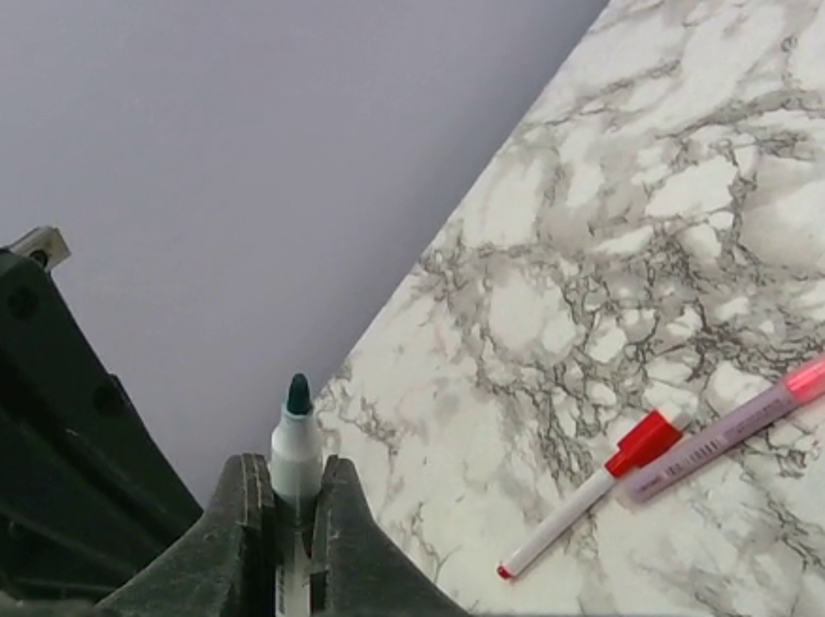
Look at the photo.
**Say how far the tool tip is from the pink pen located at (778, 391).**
0.217 metres

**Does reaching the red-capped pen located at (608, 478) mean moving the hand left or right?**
Right

